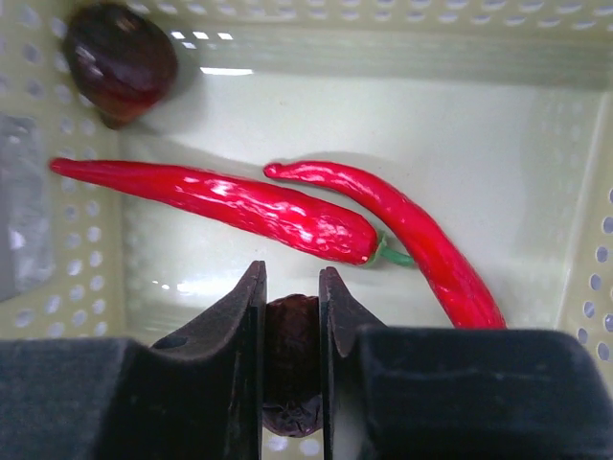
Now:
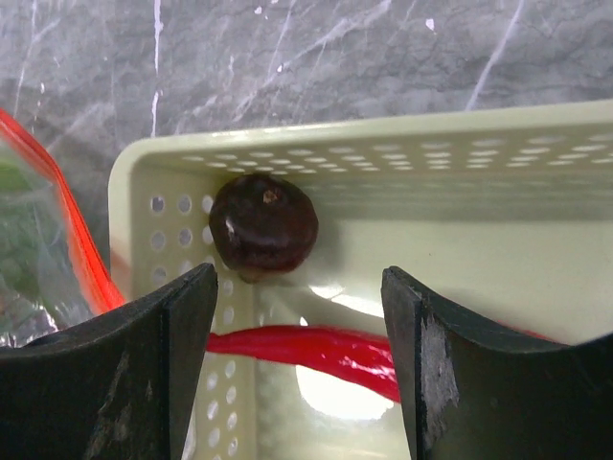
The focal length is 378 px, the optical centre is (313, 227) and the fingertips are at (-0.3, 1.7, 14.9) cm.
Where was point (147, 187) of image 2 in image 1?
out of view
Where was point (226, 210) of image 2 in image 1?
[80, 34]
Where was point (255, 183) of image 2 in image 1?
[111, 10]
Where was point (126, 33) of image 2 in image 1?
out of view
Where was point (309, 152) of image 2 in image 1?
out of view
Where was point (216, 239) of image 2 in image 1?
[72, 66]
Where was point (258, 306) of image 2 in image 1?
[123, 154]
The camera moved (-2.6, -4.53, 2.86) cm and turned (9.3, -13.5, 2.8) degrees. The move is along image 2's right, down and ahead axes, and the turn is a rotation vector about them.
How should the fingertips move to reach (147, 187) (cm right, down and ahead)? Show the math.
Match in image 1: out of view, so can't triangulate
Estimated depth ≈ 14.4 cm
Right of the camera = (x - centre x) × depth / focal length = (147 - 313) × 14.4 / 378 = -6.3 cm
Down from the camera = (y - centre y) × depth / focal length = (187 - 227) × 14.4 / 378 = -1.5 cm
From the fingertips = (right, down, depth) - fingertips = (-6.3, -1.5, 14.4) - (-0.3, 1.7, 14.9) = (-6.0, -3.2, -0.5) cm
If I closed now, would that point be between the fingertips? no
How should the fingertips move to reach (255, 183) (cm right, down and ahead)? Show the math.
Match in image 1: (111, 10)
Lens distortion: small
Corrected for the turn = (111, 10) rotated by (-9.3, 13.5, -2.8) degrees = (217, 106)
Disparity in y = 106 - 183 = -77 px
Pixels from centre = 106 - 227 = -121 px
Depth = (focal length × move down - pixels from centre × move ahead) / disparity = (378 × (-4.53) - (-121) × 2.86) / (-77) = (-1712.34 - (-346.06)) / (-77) = -1366.28 / (-77) = 17.7 cm
Right of the camera = (x - centre x) × depth / focal length = (255 - 313) × 17.7 / 378 = -2.7 cm
Down from the camera = (y - centre y) × depth / focal length = (183 - 227) × 17.7 / 378 = -2.1 cm
From the fingertips = (right, down, depth) - fingertips = (-2.7, -2.1, 17.7) - (-0.3, 1.7, 14.9) = (-2.4, -3.8, 2.8) cm
If I closed now, would that point be between the fingertips? no
